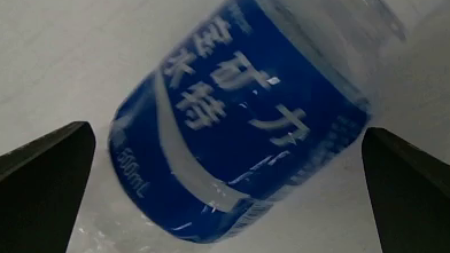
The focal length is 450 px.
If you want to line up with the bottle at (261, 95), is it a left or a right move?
Right

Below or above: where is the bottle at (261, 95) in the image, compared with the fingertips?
Above

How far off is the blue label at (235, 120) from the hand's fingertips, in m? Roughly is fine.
Approximately 0.02 m

